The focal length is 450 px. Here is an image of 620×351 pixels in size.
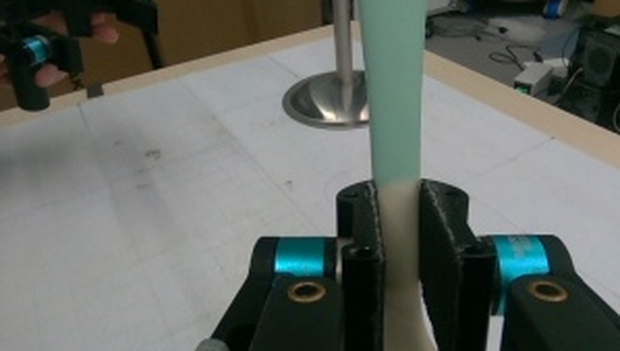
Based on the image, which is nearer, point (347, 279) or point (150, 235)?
point (347, 279)

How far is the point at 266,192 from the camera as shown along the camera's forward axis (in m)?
0.40

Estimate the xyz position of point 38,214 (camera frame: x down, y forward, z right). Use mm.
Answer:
(35, 409, -233)

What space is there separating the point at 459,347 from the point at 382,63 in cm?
5.6

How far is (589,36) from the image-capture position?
4.817 ft

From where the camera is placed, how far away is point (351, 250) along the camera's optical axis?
78 millimetres

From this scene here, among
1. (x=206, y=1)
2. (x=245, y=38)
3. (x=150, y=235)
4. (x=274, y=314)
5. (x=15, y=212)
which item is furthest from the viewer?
(x=245, y=38)

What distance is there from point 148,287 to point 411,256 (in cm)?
26.0

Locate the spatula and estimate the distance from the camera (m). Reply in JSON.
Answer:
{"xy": [390, 69], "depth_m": 0.091}

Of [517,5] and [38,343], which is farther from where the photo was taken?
[517,5]

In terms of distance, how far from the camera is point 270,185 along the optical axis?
40.7 centimetres

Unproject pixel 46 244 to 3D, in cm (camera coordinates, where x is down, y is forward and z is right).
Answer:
(5.5, 37.5, -20.8)

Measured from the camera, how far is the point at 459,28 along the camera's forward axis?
2.61 metres

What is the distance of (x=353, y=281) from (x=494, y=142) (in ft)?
1.30

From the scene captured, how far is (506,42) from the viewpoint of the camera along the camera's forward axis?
2370 mm

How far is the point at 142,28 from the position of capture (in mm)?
387

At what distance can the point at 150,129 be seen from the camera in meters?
0.52

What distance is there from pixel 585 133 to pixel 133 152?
1.499 feet
